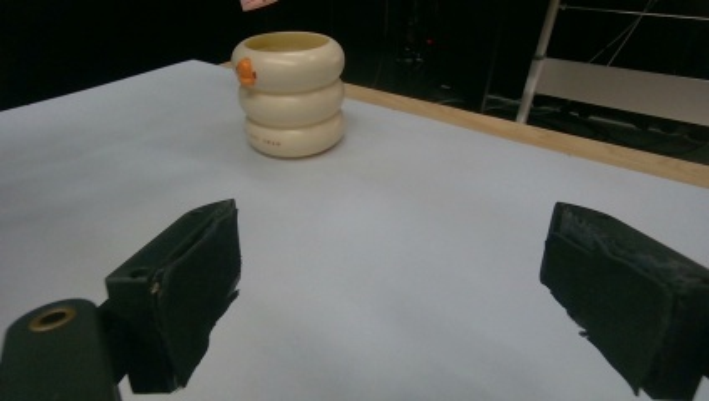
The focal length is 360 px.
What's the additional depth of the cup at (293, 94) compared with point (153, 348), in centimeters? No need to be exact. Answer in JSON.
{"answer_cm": 25}
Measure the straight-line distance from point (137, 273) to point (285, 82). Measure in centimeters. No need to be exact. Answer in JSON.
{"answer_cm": 27}
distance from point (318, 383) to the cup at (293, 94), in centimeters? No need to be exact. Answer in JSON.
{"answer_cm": 23}
